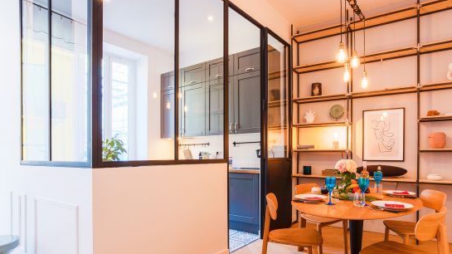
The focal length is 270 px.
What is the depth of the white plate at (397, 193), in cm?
248.3
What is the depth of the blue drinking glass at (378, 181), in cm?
258.6
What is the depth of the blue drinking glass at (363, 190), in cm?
209.4
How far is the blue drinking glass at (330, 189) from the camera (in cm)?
213.9
